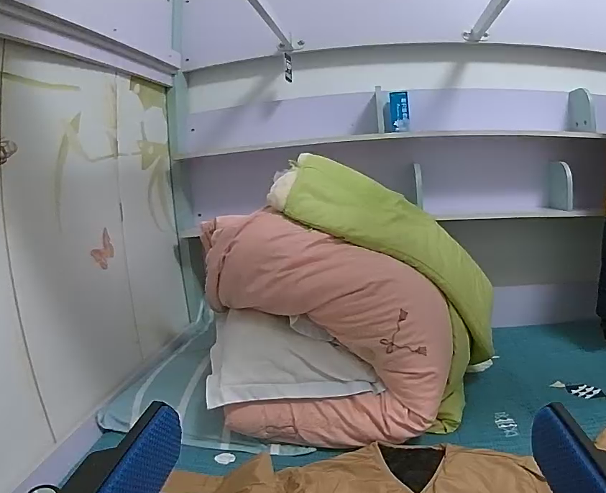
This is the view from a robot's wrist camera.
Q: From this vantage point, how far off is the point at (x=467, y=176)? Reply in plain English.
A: The camera sees the point at (x=467, y=176) at a depth of 124.0 cm.
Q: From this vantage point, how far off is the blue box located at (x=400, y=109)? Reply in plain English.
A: The camera sees the blue box located at (x=400, y=109) at a depth of 119.9 cm.
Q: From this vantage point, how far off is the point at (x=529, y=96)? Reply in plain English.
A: The camera sees the point at (x=529, y=96) at a depth of 119.8 cm.
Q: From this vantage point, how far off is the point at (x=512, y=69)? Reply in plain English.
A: The camera sees the point at (x=512, y=69) at a depth of 121.6 cm.
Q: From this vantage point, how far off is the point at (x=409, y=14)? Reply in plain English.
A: The camera sees the point at (x=409, y=14) at a depth of 122.4 cm.
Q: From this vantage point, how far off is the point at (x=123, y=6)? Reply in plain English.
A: The camera sees the point at (x=123, y=6) at a depth of 97.5 cm.
